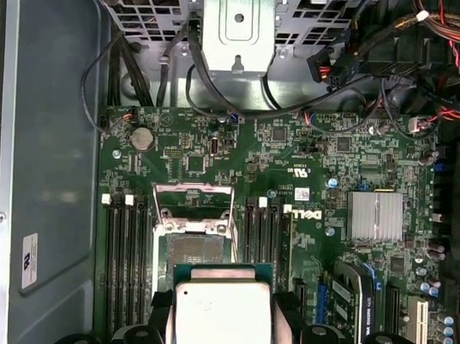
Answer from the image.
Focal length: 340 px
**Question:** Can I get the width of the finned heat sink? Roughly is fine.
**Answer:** 46 millimeters.

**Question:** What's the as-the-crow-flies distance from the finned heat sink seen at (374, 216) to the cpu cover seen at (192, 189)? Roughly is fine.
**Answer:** 161 millimeters.

